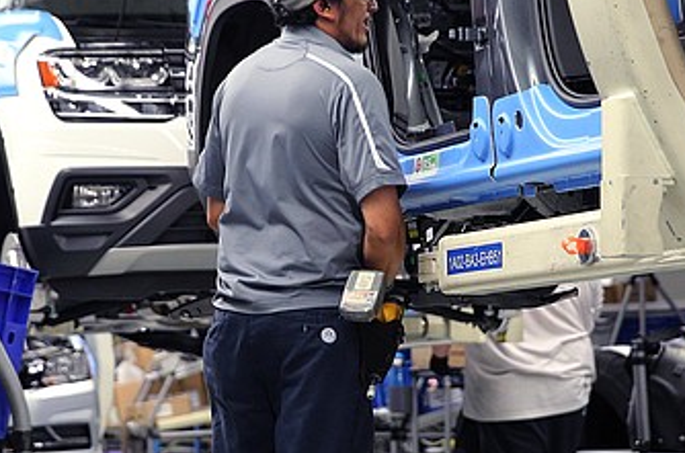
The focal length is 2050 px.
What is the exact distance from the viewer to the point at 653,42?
4.18m

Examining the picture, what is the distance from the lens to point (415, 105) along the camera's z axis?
5642 mm

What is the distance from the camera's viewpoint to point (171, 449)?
16449mm

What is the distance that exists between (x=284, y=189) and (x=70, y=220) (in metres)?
3.00

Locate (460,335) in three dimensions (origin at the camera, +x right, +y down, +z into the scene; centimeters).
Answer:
(45, 42, 790)

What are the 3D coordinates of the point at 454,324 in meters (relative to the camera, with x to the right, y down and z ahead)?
(0.43, 0.38, 7.90)

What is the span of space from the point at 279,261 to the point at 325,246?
0.37 feet

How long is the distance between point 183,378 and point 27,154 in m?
8.26

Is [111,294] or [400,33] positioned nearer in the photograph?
[400,33]

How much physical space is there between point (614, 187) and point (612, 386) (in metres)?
5.81

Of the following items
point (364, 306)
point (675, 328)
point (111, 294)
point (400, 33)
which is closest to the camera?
point (364, 306)

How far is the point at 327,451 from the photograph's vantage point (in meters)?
4.73

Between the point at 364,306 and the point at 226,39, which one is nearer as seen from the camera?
the point at 364,306

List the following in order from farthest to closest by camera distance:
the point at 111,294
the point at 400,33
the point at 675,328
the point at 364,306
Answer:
the point at 675,328, the point at 111,294, the point at 400,33, the point at 364,306

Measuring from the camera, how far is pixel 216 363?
4.97 m

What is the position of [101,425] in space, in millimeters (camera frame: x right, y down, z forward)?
(-1497, 1236, 12748)

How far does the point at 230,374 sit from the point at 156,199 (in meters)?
2.89

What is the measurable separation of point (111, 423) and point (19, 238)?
8.31 m

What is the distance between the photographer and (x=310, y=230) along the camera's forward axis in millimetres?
4843

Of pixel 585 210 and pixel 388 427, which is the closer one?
pixel 585 210

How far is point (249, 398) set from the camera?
4.92 m

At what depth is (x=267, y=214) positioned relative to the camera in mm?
4916

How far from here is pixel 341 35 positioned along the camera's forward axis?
16.6 feet
